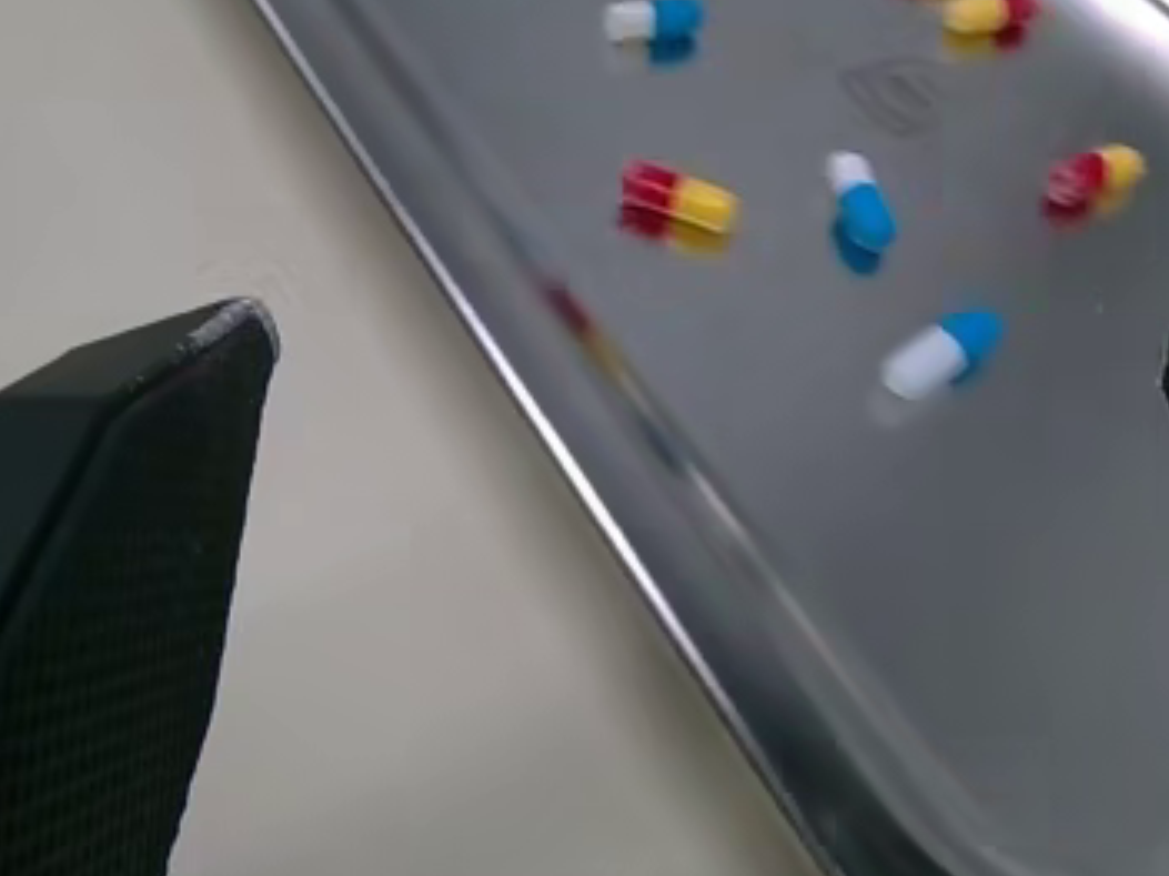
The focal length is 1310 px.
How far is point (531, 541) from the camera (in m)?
0.179
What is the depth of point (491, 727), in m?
0.161
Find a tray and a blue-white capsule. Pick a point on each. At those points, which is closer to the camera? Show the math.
Tray: pixel (950, 617), depth ≈ 17.5 cm
Blue-white capsule: pixel (671, 18), depth ≈ 25.6 cm
Depths: 17.5 < 25.6
Answer: tray
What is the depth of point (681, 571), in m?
0.154
